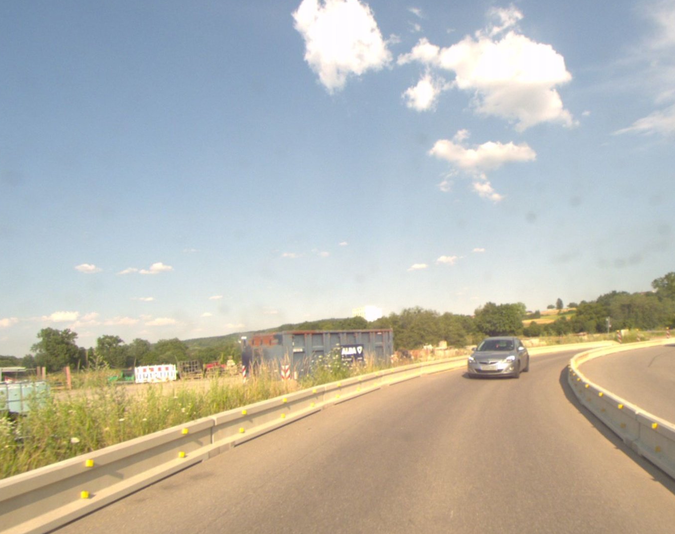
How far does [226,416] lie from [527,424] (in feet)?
16.9

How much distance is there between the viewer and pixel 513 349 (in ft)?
54.9

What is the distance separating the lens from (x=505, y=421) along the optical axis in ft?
25.5

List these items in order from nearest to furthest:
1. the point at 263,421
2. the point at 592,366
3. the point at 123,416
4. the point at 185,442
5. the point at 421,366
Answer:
the point at 185,442 → the point at 123,416 → the point at 263,421 → the point at 421,366 → the point at 592,366

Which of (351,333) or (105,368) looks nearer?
(351,333)

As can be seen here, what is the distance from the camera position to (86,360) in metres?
6.90

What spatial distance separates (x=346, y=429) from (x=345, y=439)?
822mm

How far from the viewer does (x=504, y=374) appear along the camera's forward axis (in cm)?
1481

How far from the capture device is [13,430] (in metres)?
6.68

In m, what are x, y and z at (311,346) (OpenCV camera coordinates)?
(-0.87, 3.09, 17.56)

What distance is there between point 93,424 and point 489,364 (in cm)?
1250

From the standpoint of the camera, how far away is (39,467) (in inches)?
191

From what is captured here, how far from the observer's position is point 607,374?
1507cm

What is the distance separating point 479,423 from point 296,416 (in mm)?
3456

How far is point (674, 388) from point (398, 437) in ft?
30.9

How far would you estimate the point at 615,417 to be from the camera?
5872 millimetres

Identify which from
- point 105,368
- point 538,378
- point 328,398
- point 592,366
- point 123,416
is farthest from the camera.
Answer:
point 105,368

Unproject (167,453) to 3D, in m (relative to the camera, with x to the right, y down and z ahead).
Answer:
(-1.86, 2.11, 5.29)

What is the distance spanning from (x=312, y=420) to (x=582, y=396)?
19.3 feet

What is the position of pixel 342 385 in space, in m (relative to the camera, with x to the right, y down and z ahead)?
(0.17, 2.85, 10.79)

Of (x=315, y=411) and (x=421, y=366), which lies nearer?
(x=315, y=411)

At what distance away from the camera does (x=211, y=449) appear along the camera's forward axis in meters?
6.15

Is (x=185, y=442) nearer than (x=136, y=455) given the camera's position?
No
